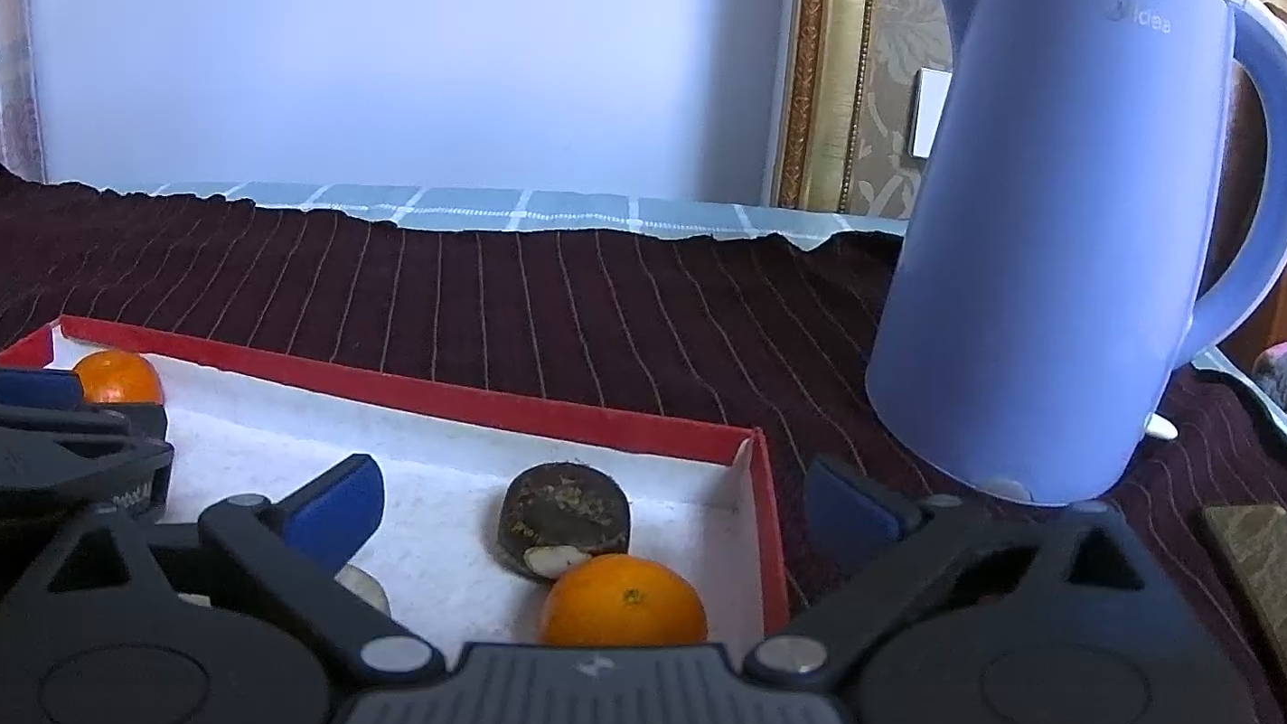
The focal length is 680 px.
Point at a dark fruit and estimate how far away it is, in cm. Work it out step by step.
Position in the image: (566, 517)
Edges: (495, 544), (623, 491)
Apparent size = sqrt((623 - 495)^2 + (544 - 491)^2) = 139 px
Real size ≈ 4.1 cm
Depth = focal length * real size / apparent size = 680 * 4.1 / 139 = 20.1 cm
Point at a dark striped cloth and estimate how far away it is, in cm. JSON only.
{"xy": [528, 303], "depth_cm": 36.8}
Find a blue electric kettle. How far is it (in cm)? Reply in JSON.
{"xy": [1070, 230], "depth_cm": 20.1}
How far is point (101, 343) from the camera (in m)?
0.242
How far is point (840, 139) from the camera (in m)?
0.614
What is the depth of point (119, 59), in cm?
79.7
